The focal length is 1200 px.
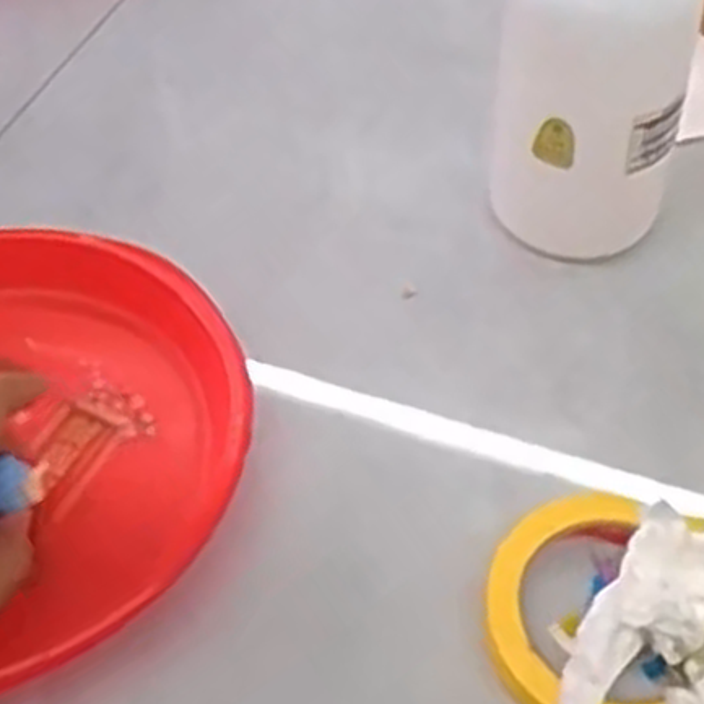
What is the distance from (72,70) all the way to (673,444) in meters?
0.455

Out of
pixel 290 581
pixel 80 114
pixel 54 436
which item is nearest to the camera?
pixel 290 581

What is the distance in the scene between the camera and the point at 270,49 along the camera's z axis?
2.624 feet

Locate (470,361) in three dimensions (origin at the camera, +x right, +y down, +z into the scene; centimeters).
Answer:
(6.0, 0.4, 61.6)

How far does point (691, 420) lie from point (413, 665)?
194 millimetres

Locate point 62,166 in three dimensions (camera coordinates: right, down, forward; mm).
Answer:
(-182, -116, 742)

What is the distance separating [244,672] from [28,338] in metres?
0.214

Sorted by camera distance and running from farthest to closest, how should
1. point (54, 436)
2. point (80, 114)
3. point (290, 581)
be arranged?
point (80, 114) > point (54, 436) > point (290, 581)

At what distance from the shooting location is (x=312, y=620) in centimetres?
51.8

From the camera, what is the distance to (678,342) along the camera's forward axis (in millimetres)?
638

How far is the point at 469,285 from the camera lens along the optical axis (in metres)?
0.652

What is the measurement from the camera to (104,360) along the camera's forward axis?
2.019ft

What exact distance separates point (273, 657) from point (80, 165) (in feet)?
1.183

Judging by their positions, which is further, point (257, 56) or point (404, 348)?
point (257, 56)

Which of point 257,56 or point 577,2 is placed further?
point 257,56

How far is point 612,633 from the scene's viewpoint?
48.5 cm

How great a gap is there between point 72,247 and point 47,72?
0.667 feet

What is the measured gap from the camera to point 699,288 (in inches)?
25.95

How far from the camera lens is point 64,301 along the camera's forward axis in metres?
0.629

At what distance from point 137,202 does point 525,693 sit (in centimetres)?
38.1

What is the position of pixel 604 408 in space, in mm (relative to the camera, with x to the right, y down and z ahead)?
(124, 27, 609)

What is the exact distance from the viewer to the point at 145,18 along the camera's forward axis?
0.817m
